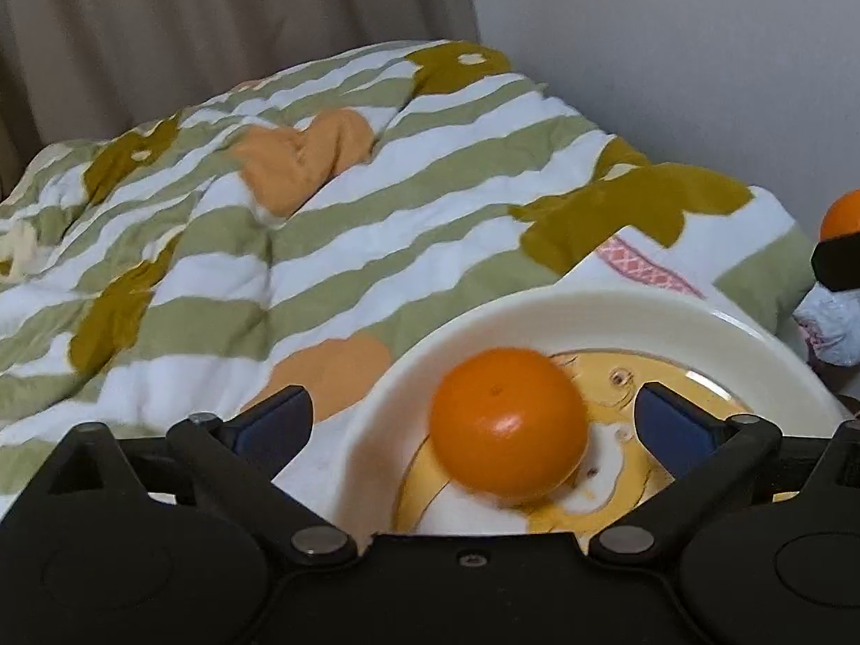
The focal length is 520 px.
the large orange at 507,420 grip opening (cm) ... 5.5
the large orange at 507,420 depth (cm) ... 17.0
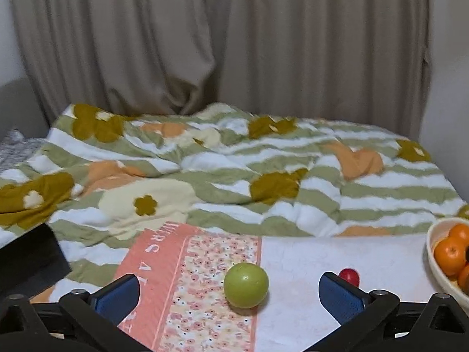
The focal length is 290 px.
the small red tomato at 350,272 depth (cm) ... 34.8
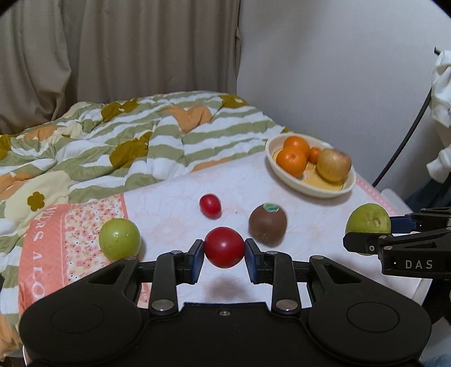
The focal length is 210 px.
the green fruit at 119,238 depth (cm) ... 21.6
